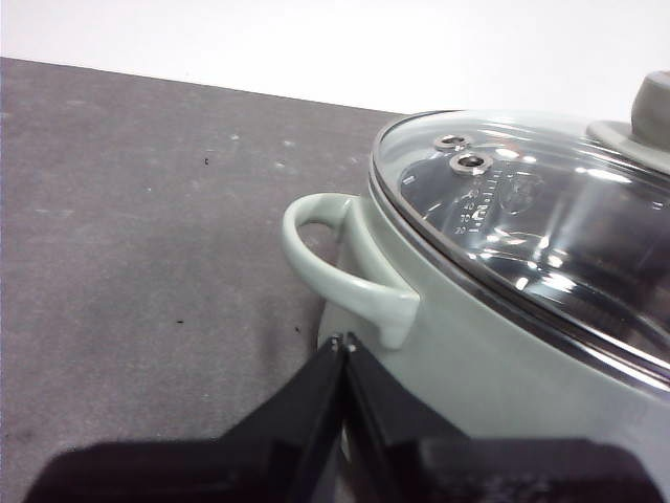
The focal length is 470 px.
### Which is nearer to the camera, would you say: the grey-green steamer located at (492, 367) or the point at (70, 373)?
grey-green steamer located at (492, 367)

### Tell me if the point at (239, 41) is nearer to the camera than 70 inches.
yep

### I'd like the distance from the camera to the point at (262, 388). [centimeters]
27

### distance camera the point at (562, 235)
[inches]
12

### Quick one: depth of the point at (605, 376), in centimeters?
14

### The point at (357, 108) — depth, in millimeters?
774

